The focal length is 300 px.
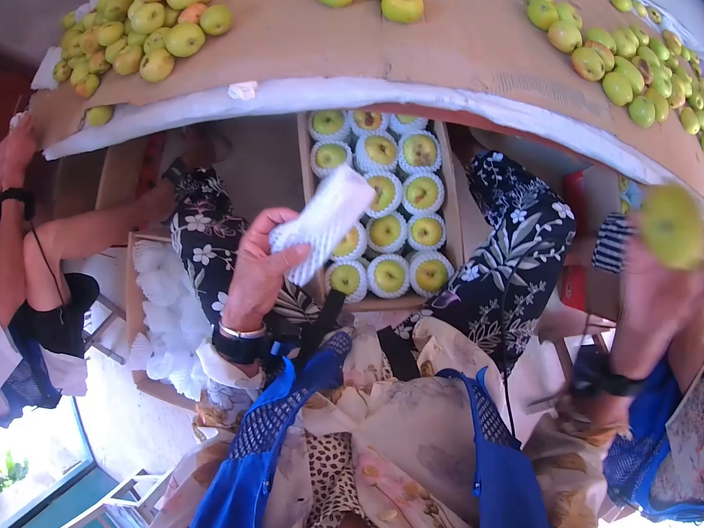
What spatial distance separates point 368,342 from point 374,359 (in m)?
0.047

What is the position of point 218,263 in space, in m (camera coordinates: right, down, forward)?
(-0.215, -0.003, 0.445)

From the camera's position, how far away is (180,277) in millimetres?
599

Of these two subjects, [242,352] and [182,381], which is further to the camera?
[182,381]

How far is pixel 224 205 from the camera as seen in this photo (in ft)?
1.728

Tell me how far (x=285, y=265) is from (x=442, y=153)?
1.322ft

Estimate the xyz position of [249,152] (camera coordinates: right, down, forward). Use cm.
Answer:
(-28.4, -31.5, 75.9)

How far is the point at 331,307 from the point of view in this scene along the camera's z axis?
1.675 feet

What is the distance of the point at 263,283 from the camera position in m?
0.295

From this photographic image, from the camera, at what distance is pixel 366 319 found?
2.501 feet

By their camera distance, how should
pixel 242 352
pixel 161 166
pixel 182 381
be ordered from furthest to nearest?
pixel 161 166
pixel 182 381
pixel 242 352

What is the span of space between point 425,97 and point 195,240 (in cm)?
41.0

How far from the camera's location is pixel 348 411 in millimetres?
237

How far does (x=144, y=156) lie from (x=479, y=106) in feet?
2.774

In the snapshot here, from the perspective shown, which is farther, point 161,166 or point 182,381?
point 161,166

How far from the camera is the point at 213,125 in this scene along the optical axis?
75.6 cm

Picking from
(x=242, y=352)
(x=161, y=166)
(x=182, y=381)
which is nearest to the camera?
(x=242, y=352)

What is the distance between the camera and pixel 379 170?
21.15 inches

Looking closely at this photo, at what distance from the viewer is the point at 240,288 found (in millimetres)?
292

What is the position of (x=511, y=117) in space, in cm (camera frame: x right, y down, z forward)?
(22.0, -20.3, 33.1)

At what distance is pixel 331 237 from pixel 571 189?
762 millimetres

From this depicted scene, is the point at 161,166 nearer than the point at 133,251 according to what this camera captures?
No

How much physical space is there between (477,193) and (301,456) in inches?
21.81
